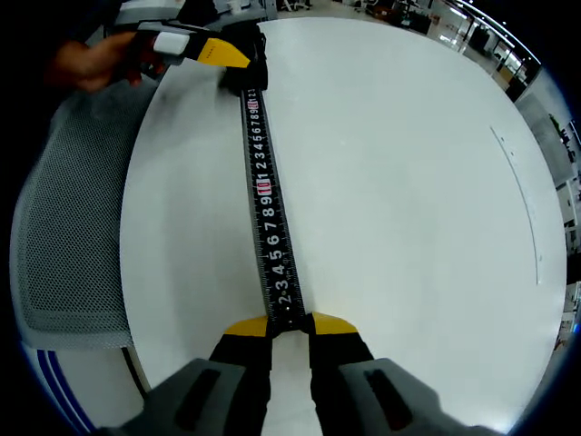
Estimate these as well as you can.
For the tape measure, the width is 2.2 centimetres.
